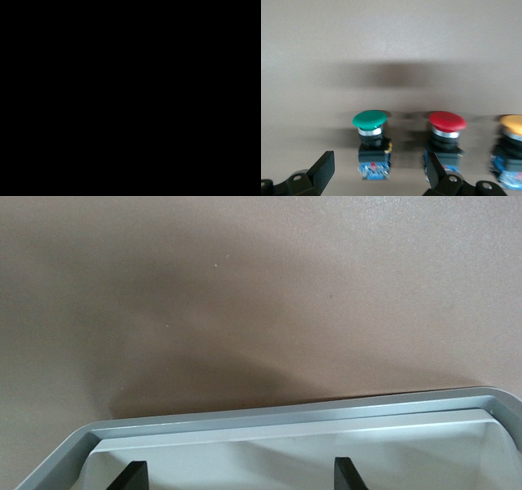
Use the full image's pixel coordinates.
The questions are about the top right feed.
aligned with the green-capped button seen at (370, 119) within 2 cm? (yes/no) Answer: No
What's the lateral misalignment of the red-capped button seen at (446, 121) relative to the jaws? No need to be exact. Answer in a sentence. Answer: To be in line with the red-capped button seen at (446, 121), the fingertips should slide 7 cm to the right.
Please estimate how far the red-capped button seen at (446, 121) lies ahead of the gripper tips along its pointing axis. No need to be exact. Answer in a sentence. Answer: In the gripper's forward direction, the gap from the tips to the red-capped button seen at (446, 121) measures 1 cm.
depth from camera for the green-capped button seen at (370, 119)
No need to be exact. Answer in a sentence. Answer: The green-capped button seen at (370, 119) has a depth from the camera of 18 cm.
